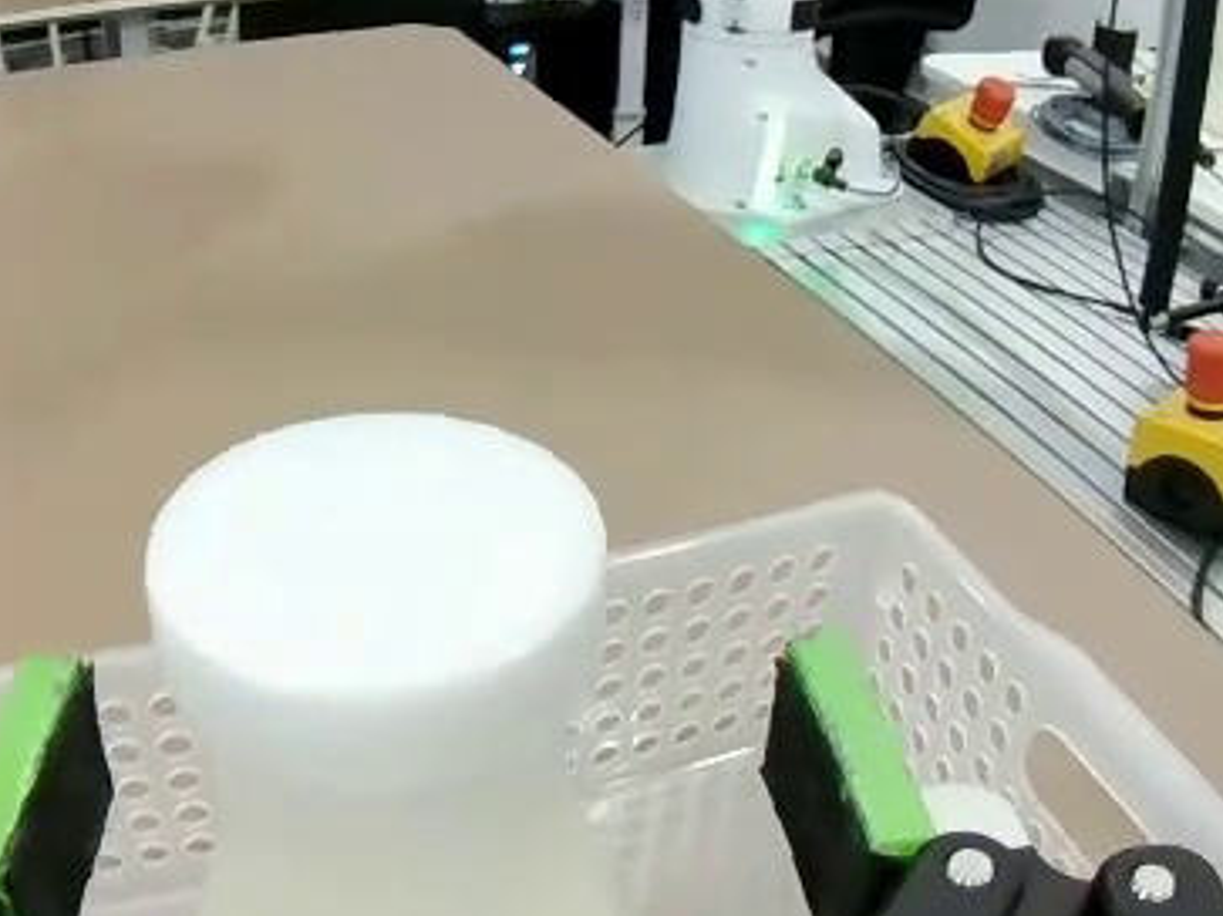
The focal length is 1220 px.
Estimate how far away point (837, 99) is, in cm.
98.9
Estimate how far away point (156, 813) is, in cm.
27.1
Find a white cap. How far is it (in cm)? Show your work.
Location: (372, 587)
Endpoints: (149, 604), (598, 604)
Size in the image = 598 - 149 = 449 px
Physical size ≈ 4.6 cm
Depth = focal length · physical size / size in the image = 1220 · 4.6 / 449 = 12.5 cm
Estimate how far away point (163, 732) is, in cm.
26.2
